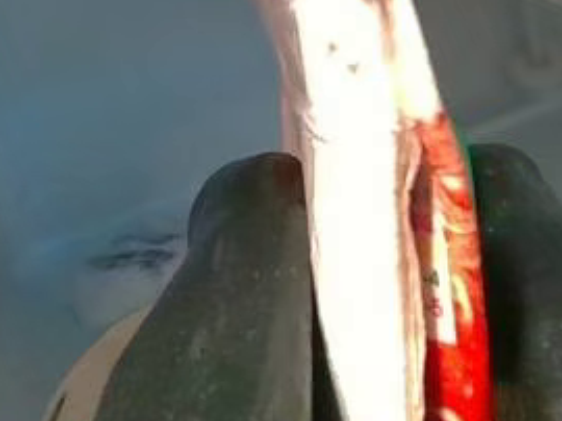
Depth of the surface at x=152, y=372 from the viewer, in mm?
Maybe 62 mm.
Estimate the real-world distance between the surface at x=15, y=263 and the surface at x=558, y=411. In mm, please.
Somewhere around 361 mm.
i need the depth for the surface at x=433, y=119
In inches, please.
Depth: 2.7 in.
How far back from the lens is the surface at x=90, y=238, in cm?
Close to 40.6 cm.
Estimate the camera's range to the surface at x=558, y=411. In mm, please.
It's 59 mm away.
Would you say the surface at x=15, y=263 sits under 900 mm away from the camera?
yes
